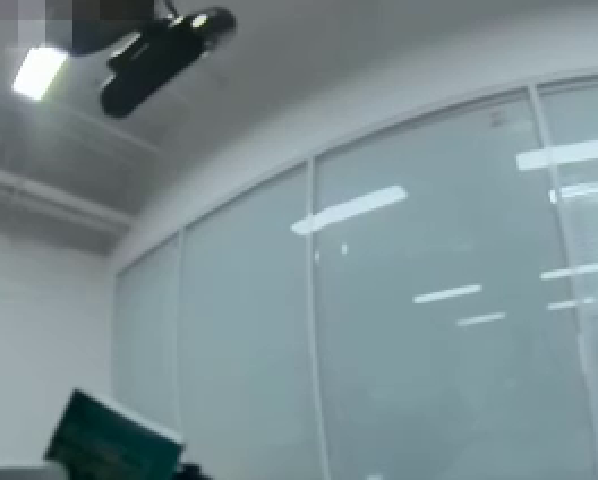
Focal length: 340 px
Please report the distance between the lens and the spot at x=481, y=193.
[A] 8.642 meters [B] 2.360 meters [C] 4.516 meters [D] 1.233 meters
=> [D] 1.233 meters
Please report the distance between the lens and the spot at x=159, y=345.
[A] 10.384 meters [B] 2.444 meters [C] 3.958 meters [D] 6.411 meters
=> [B] 2.444 meters
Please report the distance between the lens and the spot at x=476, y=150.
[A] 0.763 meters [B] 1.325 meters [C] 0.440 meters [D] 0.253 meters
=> [B] 1.325 meters
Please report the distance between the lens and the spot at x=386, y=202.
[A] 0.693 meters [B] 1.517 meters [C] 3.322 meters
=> [B] 1.517 meters
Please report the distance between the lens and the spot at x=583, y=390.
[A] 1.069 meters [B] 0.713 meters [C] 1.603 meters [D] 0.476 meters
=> [B] 0.713 meters
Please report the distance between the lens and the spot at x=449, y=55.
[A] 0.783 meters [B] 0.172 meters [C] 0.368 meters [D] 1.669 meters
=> [D] 1.669 meters
